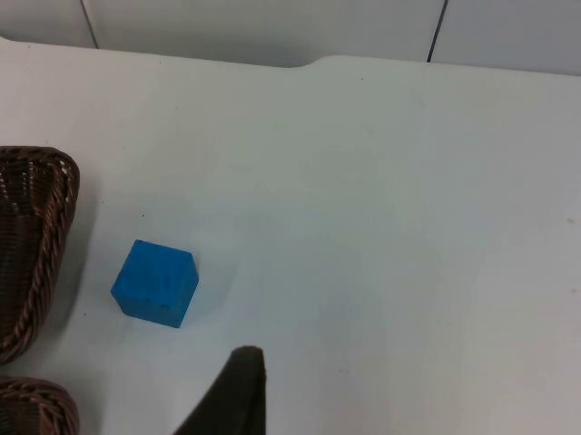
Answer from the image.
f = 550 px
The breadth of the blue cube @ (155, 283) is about 6.2 centimeters.
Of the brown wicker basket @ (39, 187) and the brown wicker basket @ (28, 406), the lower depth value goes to the brown wicker basket @ (28, 406).
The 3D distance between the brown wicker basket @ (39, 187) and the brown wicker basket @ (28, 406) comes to 19.6 centimeters.
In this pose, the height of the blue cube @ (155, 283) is 4.9 centimeters.
